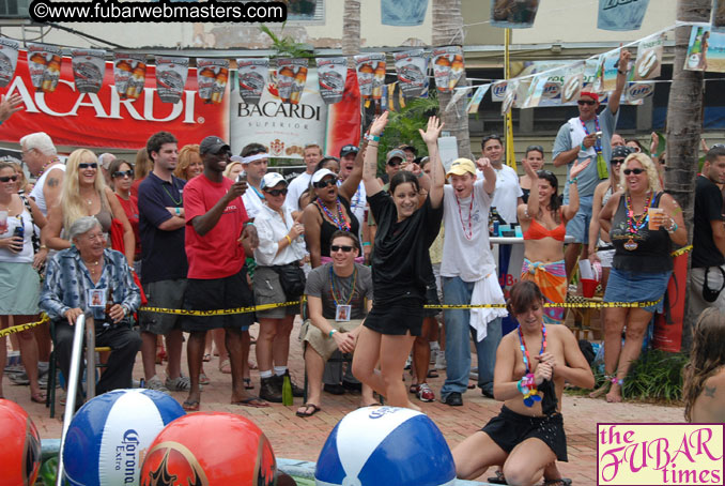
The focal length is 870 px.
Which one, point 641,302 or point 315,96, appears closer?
point 641,302

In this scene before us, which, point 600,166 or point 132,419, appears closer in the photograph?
point 132,419

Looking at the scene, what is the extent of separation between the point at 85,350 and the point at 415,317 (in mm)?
2886

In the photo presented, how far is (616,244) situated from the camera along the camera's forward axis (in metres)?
8.46

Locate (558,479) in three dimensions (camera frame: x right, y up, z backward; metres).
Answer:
(1.29, -1.55, -5.73)

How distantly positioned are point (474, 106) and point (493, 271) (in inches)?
233

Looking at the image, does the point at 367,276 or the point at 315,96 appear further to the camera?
the point at 315,96

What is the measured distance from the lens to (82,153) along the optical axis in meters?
8.11

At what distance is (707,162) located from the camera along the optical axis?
926 centimetres

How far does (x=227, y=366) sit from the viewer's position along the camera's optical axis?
9930 millimetres

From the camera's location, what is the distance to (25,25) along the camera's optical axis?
20.3 meters

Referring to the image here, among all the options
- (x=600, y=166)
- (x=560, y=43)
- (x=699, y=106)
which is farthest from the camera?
(x=560, y=43)

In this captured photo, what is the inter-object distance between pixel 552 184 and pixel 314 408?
11.1 ft

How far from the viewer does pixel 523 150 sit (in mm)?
22375

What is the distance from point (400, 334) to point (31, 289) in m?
3.72

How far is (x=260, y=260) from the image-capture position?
860cm

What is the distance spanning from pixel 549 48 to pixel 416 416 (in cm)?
1881

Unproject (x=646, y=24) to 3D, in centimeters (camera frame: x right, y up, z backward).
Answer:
(708, 545, -2173)

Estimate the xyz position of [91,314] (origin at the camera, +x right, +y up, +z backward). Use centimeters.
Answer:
(-229, -60, -736)

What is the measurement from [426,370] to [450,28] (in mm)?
6614

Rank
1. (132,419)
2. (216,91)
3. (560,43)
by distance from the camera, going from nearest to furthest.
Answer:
1. (132,419)
2. (216,91)
3. (560,43)

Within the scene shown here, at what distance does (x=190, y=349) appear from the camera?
26.1 ft

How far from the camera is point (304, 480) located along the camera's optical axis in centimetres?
536
